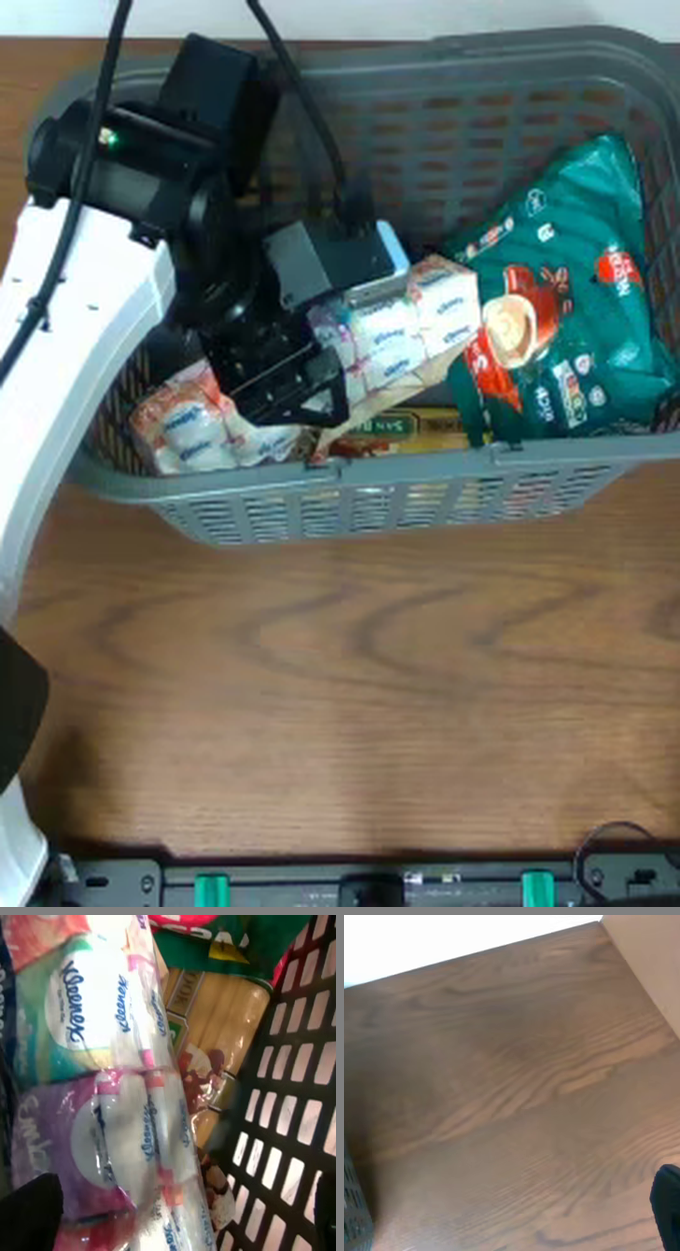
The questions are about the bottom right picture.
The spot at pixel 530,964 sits 645 mm from the camera.
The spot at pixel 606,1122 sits 539 mm from the camera.
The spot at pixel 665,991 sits 611 mm from the camera.
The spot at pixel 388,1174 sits 465 mm from the camera.
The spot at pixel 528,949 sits 659 mm from the camera.
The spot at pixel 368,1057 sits 531 mm from the camera.
